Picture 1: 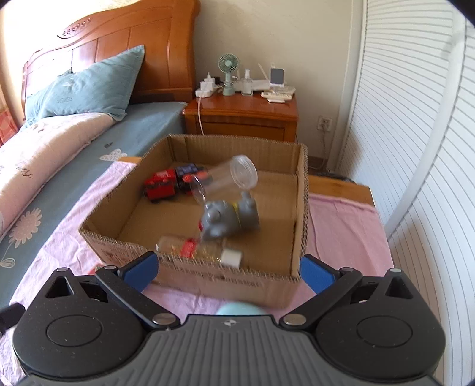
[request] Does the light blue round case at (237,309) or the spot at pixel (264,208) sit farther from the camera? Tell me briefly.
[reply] The spot at pixel (264,208) is the more distant one.
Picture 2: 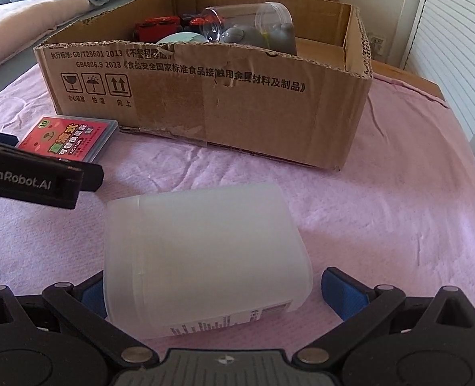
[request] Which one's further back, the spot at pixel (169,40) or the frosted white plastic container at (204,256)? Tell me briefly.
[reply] My answer is the spot at pixel (169,40).
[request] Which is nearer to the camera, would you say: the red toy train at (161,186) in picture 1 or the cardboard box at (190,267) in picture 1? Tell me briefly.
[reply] The cardboard box is closest.
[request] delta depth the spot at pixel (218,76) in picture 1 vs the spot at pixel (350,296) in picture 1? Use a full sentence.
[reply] The spot at pixel (218,76) in picture 1 is farther by 37.5 in.
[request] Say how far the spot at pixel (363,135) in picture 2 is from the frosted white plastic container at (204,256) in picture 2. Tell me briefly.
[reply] 7.5 in or so.
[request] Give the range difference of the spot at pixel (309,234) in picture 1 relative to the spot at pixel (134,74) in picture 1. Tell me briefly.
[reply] About -22.5 in.
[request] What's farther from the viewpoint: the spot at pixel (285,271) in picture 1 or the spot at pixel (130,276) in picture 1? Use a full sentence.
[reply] The farther one is the spot at pixel (285,271) in picture 1.
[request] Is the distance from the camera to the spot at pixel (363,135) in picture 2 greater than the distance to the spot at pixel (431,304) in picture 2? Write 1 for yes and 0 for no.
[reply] 1
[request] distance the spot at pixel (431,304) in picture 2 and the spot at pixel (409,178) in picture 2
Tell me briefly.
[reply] It comes to 6.4 in.
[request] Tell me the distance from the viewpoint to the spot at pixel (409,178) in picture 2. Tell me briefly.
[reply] It's about 8.1 in away.
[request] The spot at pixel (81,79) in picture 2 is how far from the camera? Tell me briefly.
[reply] 7.7 in, roughly.
